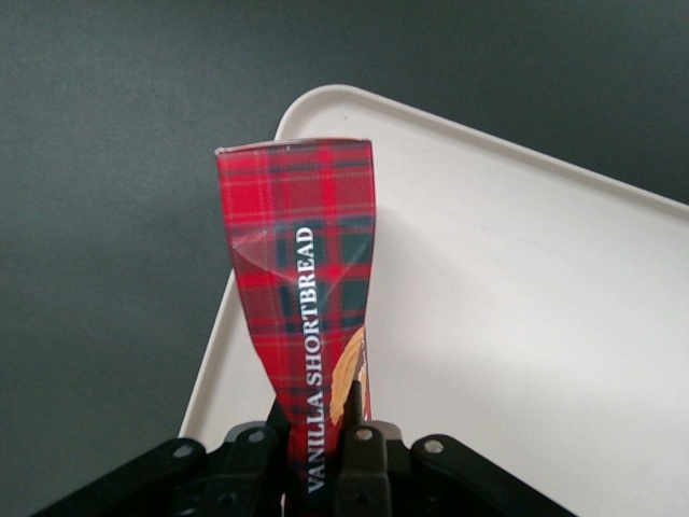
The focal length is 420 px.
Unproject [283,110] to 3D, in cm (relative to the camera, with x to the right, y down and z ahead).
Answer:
(-3.7, -8.9, 24.1)

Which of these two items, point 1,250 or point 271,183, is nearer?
point 271,183

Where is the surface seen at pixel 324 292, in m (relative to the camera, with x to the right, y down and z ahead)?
(-0.006, 0.008, 0.117)

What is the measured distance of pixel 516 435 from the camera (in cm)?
25.2

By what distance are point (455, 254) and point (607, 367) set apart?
0.119 metres

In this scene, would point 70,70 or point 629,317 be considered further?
point 629,317

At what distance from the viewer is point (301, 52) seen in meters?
0.241

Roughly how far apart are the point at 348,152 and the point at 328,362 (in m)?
0.060

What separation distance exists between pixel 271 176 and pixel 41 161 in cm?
19.4

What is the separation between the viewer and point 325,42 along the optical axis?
24.2cm

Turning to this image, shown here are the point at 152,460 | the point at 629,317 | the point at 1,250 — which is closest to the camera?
the point at 152,460

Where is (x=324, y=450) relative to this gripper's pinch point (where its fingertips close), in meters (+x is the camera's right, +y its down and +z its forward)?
(0.005, 0.002, -0.043)

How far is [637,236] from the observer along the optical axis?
256mm

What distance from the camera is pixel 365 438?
114 mm

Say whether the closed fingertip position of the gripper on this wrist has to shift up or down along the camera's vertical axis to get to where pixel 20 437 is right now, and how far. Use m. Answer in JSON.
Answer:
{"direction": "down", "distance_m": 0.045}

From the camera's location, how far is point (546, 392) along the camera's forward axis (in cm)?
25.3

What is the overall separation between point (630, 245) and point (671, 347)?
69mm

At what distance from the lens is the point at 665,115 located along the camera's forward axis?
25.6cm

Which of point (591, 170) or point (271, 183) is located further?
point (591, 170)

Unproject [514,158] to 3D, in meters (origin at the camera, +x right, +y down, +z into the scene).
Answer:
(0.100, -0.063, 0.250)

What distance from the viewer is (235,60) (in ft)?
0.782

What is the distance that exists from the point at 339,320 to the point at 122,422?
189 mm

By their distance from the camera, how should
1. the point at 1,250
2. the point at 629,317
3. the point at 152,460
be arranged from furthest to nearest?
the point at 629,317, the point at 1,250, the point at 152,460

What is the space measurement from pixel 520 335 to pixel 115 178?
254mm

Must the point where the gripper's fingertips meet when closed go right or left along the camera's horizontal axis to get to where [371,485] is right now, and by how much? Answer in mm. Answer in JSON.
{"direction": "right", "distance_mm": 17}

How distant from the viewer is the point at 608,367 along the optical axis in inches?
10.07

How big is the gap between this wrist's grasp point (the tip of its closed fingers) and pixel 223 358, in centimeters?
9.8
